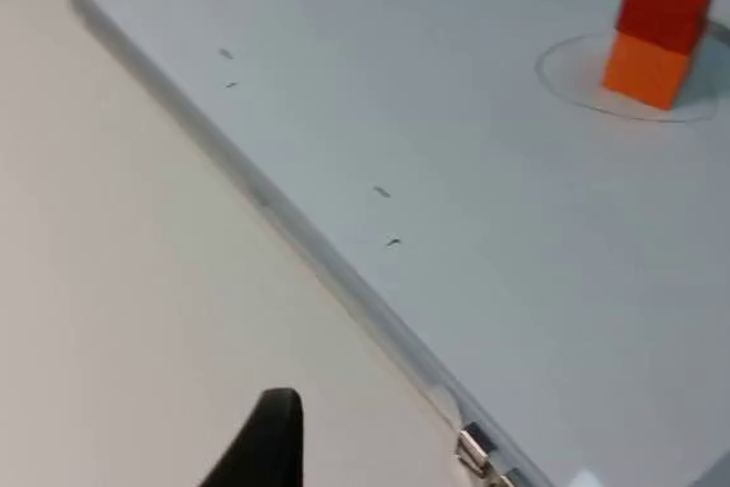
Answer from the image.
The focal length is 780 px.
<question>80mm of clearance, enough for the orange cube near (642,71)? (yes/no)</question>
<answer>Yes</answer>
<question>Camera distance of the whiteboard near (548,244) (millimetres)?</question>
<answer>About 493mm.</answer>
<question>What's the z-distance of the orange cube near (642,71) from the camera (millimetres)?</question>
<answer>556mm.</answer>
